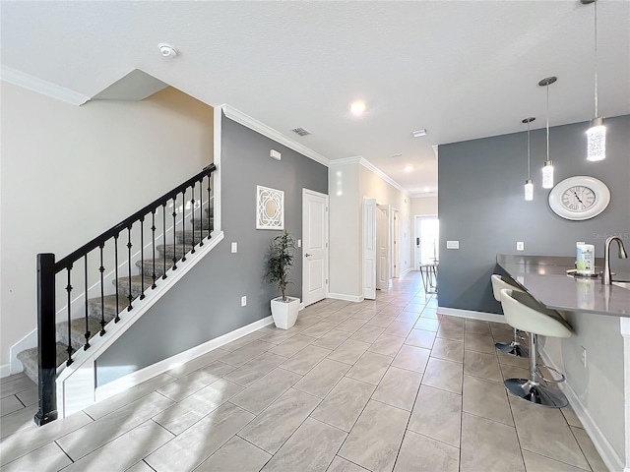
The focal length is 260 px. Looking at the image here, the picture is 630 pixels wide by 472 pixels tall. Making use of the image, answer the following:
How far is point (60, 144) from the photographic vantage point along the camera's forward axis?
2646 mm

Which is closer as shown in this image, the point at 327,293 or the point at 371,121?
the point at 371,121

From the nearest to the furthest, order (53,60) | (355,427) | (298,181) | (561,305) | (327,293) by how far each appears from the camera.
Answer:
1. (561,305)
2. (355,427)
3. (53,60)
4. (298,181)
5. (327,293)

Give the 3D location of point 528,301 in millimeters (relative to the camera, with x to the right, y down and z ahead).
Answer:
(2026, 622, 2441)

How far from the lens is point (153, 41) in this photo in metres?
1.99

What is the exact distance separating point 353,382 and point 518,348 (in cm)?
198

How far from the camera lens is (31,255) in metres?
2.48

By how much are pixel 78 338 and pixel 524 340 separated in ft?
15.5

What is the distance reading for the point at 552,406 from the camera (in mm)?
1925

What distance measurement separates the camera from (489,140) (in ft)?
13.0

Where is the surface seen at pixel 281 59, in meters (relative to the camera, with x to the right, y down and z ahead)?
(-0.29, -1.53, 2.22)

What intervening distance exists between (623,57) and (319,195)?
385 centimetres

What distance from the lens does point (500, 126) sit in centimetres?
357

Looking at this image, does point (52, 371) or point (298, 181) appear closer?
point (52, 371)

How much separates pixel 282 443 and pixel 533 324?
6.51ft

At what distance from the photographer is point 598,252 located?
133 inches

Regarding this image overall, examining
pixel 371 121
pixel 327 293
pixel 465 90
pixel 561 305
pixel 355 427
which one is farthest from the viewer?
pixel 327 293

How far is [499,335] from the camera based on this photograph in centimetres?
333

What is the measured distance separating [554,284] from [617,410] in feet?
3.15

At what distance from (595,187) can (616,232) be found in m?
0.63

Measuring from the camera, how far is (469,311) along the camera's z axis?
408cm

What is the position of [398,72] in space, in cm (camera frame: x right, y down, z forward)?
(76, -151, 236)

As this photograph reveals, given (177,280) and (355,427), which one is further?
(177,280)
